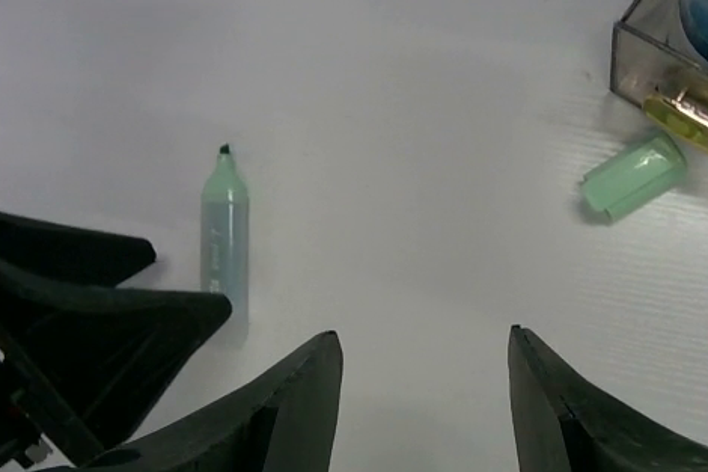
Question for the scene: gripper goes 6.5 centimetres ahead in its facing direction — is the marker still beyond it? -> Yes
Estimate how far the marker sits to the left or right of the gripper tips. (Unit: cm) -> left 10.7
